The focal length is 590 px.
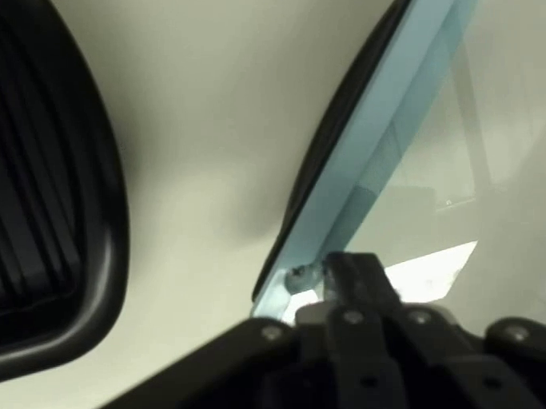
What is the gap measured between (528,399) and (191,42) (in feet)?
0.512

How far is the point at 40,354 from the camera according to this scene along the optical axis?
0.649 feet

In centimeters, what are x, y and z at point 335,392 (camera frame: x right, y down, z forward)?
(1.0, 3.1, 9.5)

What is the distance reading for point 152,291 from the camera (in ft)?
0.737

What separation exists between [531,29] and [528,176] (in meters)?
0.053

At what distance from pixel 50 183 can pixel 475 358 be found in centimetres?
16.1

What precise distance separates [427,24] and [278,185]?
8.0 cm

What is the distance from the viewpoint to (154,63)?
8.08 inches

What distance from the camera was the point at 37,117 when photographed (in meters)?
0.206

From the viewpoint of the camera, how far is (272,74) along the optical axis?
0.209m

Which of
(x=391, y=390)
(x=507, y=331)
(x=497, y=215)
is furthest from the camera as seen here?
(x=497, y=215)

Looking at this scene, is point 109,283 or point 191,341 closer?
point 109,283

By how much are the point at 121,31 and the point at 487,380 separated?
162 mm

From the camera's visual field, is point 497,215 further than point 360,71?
Yes

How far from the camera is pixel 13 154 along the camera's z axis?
20.9 cm

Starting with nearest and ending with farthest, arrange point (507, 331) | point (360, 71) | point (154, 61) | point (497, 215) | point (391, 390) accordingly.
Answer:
point (391, 390)
point (507, 331)
point (360, 71)
point (154, 61)
point (497, 215)

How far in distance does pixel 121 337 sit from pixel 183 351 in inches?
1.00

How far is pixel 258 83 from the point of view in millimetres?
209

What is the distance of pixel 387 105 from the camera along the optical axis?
167 mm

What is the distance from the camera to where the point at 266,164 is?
21.6cm

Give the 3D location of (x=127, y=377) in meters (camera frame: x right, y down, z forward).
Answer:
(-0.059, 0.070, 0.232)

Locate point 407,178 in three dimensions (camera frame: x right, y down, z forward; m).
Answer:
(0.050, -0.010, 0.221)
